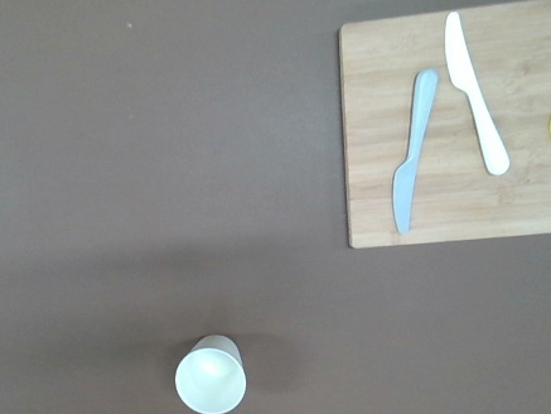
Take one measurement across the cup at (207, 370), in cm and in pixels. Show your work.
Real span ≈ 7.7 cm
Endpoints: (189, 352), (239, 402)
Apparent span = √((239 - 189)² + (402 - 352)²) = 71 px
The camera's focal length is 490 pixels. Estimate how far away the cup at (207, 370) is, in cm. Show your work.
Depth = focal length · real span / apparent span = 490 · 7.7 / 71 = 53.1 cm
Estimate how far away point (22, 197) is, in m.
0.590
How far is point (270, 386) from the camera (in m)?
0.608
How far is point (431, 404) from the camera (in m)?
0.594
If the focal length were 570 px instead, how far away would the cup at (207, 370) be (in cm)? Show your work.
Depth = focal length · real span / apparent span = 570 · 7.7 / 71 = 61.8 cm
